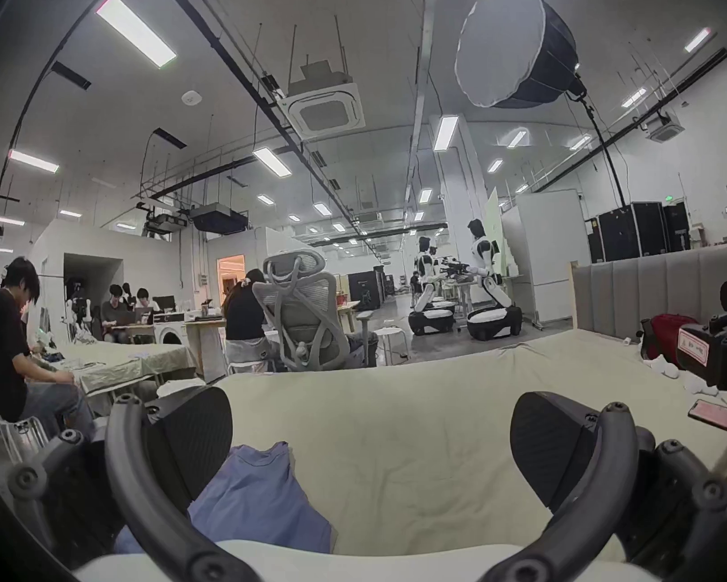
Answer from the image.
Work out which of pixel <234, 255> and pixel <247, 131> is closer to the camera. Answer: pixel <247, 131>
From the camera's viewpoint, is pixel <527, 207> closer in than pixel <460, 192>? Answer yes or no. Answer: yes
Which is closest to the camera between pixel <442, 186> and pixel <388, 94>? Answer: pixel <388, 94>
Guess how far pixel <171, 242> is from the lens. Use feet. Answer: about 20.5 feet
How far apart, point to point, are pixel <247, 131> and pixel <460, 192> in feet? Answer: about 17.8 feet
